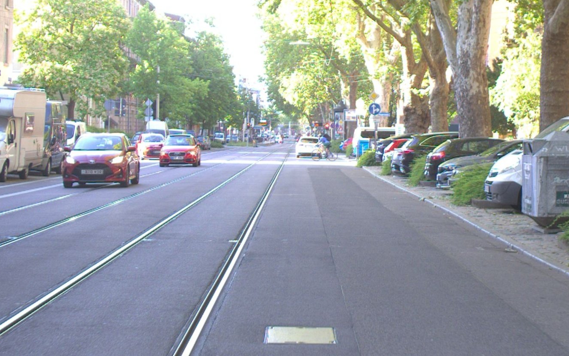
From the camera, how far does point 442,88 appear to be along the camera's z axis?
2802 inches

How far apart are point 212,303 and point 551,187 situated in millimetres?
11446

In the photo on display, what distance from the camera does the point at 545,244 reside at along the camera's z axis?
68.9ft

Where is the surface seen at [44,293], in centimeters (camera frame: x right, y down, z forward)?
(-218, 104, 1337)

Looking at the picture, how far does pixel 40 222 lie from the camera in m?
23.2

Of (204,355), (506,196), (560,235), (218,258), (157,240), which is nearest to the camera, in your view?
(204,355)

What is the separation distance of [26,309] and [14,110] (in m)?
33.3

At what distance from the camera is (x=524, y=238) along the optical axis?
22.0 metres

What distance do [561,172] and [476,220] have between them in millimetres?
4256

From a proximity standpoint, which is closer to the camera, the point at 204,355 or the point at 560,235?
the point at 204,355

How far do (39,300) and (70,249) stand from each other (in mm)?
5277

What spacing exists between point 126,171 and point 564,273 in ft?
78.0

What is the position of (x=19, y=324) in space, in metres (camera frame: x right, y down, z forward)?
(-2.07, 1.13, 11.52)

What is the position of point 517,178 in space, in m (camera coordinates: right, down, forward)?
(4.52, 0.00, 28.42)

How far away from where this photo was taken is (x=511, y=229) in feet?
78.9

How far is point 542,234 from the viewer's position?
2272 cm

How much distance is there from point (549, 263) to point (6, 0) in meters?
58.3

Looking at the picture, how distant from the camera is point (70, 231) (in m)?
21.4

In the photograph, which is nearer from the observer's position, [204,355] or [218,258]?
[204,355]

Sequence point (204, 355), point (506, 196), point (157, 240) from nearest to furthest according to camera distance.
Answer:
point (204, 355)
point (157, 240)
point (506, 196)

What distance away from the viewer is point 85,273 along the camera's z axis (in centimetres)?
1547

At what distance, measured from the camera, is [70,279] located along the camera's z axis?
1466cm
